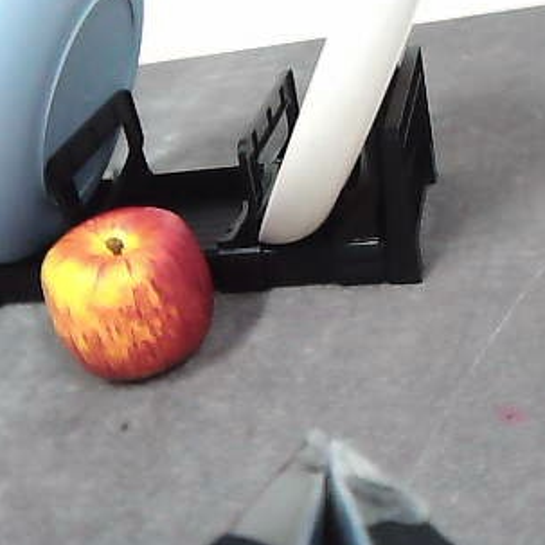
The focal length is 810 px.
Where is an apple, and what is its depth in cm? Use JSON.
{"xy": [128, 292], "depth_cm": 32.8}
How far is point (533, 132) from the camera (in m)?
0.503
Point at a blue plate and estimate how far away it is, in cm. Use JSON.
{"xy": [49, 49], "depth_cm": 35.3}
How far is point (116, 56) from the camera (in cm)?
44.4
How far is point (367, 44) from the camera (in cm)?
30.2
